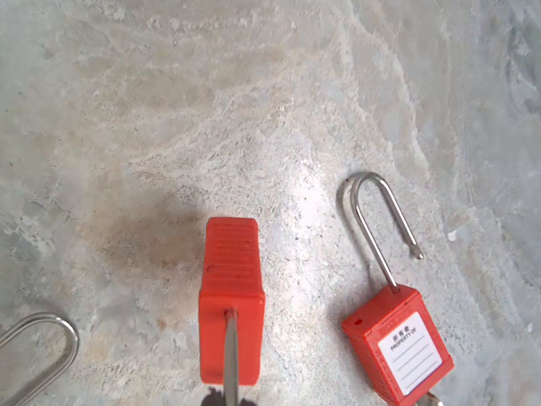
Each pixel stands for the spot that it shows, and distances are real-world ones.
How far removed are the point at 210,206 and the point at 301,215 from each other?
0.049 metres

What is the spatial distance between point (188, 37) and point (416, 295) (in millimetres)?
166

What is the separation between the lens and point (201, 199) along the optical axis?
0.177m

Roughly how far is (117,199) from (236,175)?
0.058m

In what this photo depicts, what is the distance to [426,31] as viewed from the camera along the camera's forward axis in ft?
0.740

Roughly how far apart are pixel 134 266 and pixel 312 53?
13.6 centimetres

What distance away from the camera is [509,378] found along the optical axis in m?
0.256

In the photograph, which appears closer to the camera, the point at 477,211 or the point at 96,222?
the point at 96,222

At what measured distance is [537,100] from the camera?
0.259 metres

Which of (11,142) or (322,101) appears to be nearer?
(11,142)

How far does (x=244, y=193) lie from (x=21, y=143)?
0.103 metres

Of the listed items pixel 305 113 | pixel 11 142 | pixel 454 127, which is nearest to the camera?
pixel 11 142

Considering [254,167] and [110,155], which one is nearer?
[110,155]

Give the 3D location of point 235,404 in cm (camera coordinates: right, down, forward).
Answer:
(-0.9, 4.7, 9.2)

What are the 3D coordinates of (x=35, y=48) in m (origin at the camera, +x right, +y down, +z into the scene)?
(-0.103, -0.063, 0.147)

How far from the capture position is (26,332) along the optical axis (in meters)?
0.149

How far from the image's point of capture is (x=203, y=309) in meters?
0.114

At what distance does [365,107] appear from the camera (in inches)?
8.32

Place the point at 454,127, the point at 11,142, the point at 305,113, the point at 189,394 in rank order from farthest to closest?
1. the point at 454,127
2. the point at 305,113
3. the point at 189,394
4. the point at 11,142

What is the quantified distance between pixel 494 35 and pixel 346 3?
10.3 centimetres

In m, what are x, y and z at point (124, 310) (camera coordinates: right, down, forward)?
(-0.068, 0.047, 0.164)

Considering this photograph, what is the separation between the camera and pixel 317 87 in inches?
7.87

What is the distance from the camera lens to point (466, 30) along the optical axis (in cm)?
23.6
